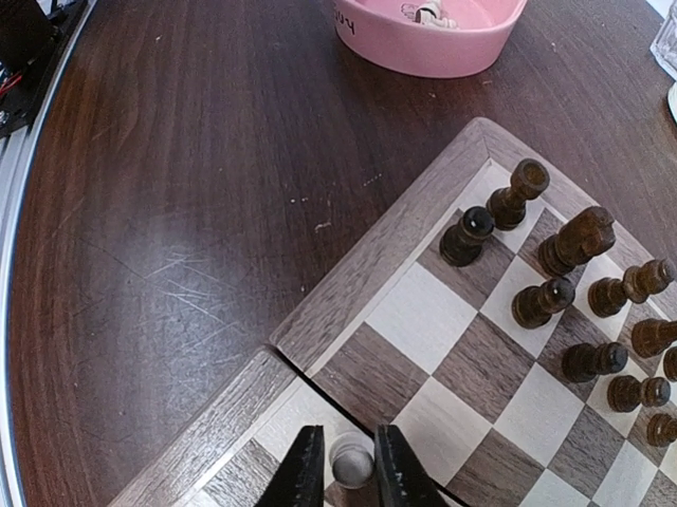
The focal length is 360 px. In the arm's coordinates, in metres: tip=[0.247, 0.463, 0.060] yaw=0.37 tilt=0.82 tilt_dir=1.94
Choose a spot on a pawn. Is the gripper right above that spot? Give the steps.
Pawn: pixel (463, 238)
Where the gripper would land: (349, 442)
Error right in the picture ≈ 0.040 m
Error up in the picture ≈ 0.064 m
Picture right, in the arm's axes = (cos(yaw), sin(yaw)) = (cos(0.37), sin(0.37)) = (0.932, 0.362)
Picture up, in the arm's axes = (-sin(yaw), cos(yaw)) = (-0.362, 0.932)
Move = error right * picture right + error up * picture up = 0.040 * (0.932, 0.362) + 0.064 * (-0.362, 0.932) = (0.014, 0.074) m
Goal = tip + move = (0.247, 0.463) + (0.014, 0.074) = (0.261, 0.537) m
Length of the move = sqrt(0.014^2 + 0.074^2) = 0.075 m
Lined up (within 0.02 m)? 0.075 >= 0.02, so no
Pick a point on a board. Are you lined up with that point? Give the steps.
Board: pixel (409, 342)
Where the gripper would land: (349, 442)
Error right in the picture ≈ 0.021 m
Error up in the picture ≈ 0.033 m
Picture right, in the arm's axes = (cos(yaw), sin(yaw)) = (cos(0.37), sin(0.37)) = (0.932, 0.362)
Picture up, in the arm's axes = (-sin(yaw), cos(yaw)) = (-0.362, 0.932)
Move = error right * picture right + error up * picture up = 0.021 * (0.932, 0.362) + 0.033 * (-0.362, 0.932) = (0.008, 0.038) m
Goal = tip + move = (0.247, 0.463) + (0.008, 0.038) = (0.255, 0.501) m
Length of the move = sqrt(0.008^2 + 0.038^2) = 0.039 m
Lined up (within 0.02 m)? 0.039 >= 0.02, so no
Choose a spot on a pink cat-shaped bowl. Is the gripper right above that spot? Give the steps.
Pink cat-shaped bowl: pixel (377, 29)
Where the gripper would land: (349, 442)
Error right in the picture ≈ 0.019 m
Error up in the picture ≈ 0.199 m
Picture right, in the arm's axes = (cos(yaw), sin(yaw)) = (cos(0.37), sin(0.37)) = (0.932, 0.362)
Picture up, in the arm's axes = (-sin(yaw), cos(yaw)) = (-0.362, 0.932)
Move = error right * picture right + error up * picture up = 0.019 * (0.932, 0.362) + 0.199 * (-0.362, 0.932) = (-0.054, 0.192) m
Goal = tip + move = (0.247, 0.463) + (-0.054, 0.192) = (0.193, 0.655) m
Length of the move = sqrt((-0.054)^2 + 0.192^2) = 0.199 m
Lined up (within 0.02 m)? 0.199 >= 0.02, so no
